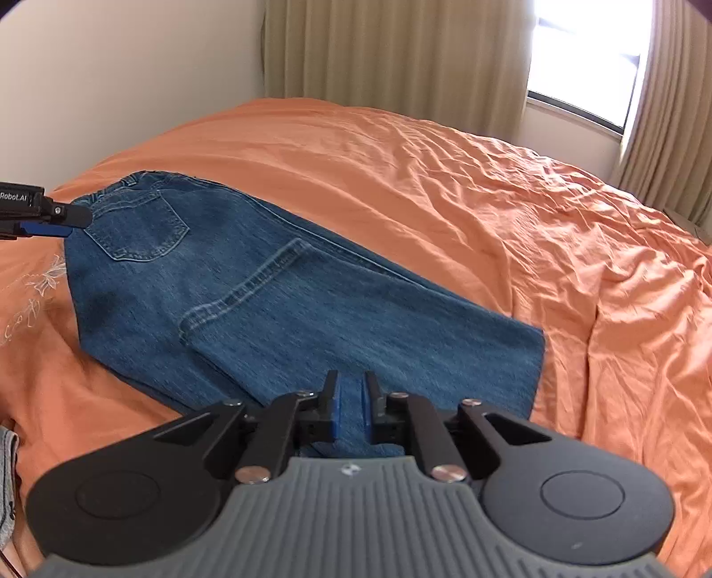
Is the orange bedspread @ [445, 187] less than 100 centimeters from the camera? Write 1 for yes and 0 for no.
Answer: 1
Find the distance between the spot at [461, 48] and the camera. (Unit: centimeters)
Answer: It's 112.1 centimeters away.
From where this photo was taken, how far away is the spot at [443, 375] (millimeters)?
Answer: 276 millimeters from the camera.
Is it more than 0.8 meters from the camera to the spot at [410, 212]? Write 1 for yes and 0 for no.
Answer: 0
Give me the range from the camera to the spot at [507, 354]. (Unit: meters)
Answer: The camera is 0.293 meters from the spot at [507, 354].
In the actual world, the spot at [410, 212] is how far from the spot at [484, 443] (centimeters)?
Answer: It comes to 42.7 centimeters.
